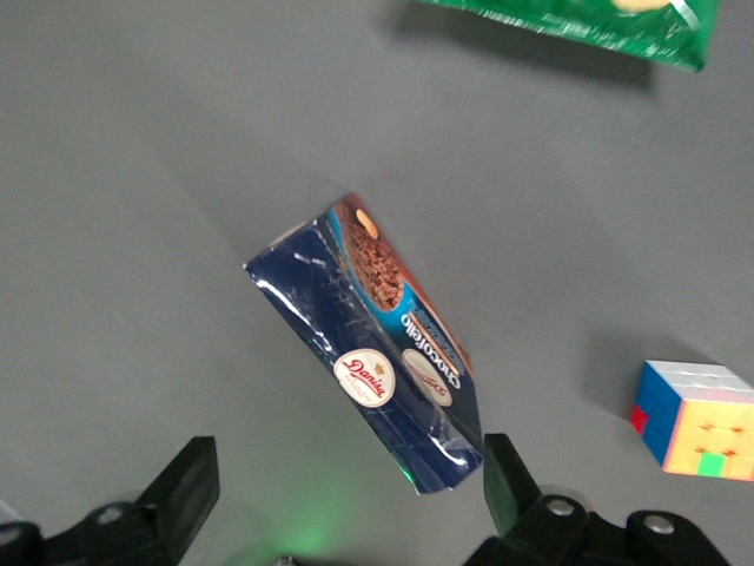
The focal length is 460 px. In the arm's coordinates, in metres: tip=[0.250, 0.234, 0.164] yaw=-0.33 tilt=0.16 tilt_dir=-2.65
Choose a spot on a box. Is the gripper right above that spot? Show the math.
Box: pixel (371, 342)
Where the gripper would land: (358, 393)
Offset right in the image ≈ 0.005 m
Offset up in the image ≈ 0.022 m
Image right, in the arm's axes = (cos(yaw), sin(yaw)) = (cos(-0.33), sin(-0.33)) = (0.946, -0.324)
Image up, in the arm's axes = (-sin(yaw), cos(yaw)) = (0.324, 0.946)
Move = offset right · image right + offset up · image up = 0.005 · (0.946, -0.324) + 0.022 · (0.324, 0.946) = (0.012, 0.019) m
Goal = tip + move = (0.250, 0.234) + (0.012, 0.019) = (0.262, 0.253) m
Length of the move = √(0.012² + 0.019²) = 0.022 m
Lined up (within 0.02 m)? 0.022 ≥ 0.02, so no
